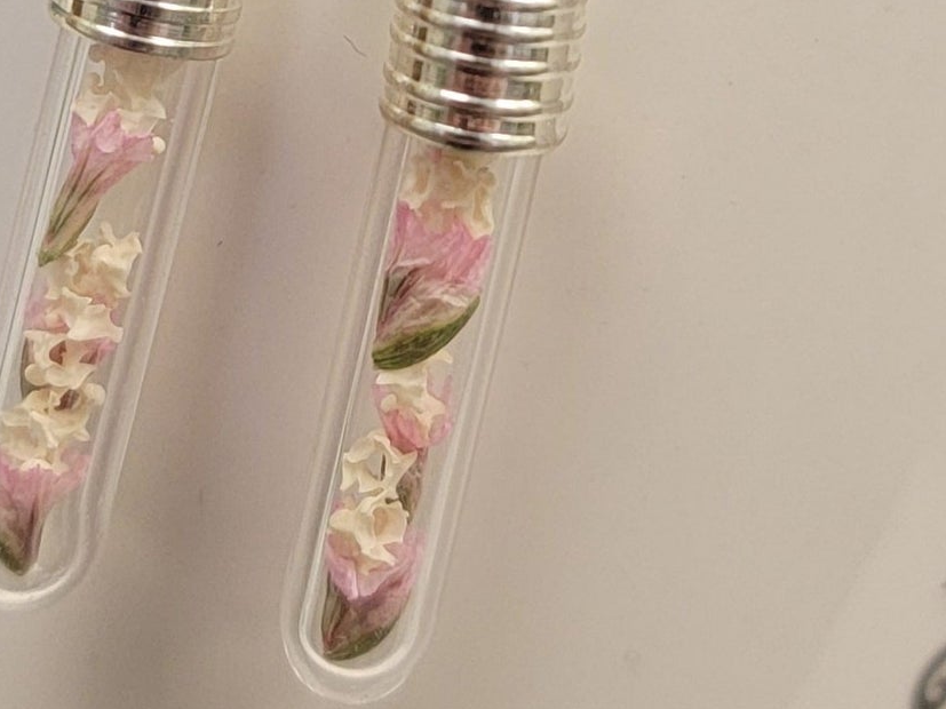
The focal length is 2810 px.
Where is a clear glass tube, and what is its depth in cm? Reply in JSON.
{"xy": [74, 317], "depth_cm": 11.0}
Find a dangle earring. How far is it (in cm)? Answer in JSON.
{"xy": [460, 174], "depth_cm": 10.7}
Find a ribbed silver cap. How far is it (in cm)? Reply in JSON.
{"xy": [486, 24], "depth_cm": 10.3}
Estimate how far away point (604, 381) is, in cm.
11.0
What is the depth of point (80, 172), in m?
0.11
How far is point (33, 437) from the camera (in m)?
0.11
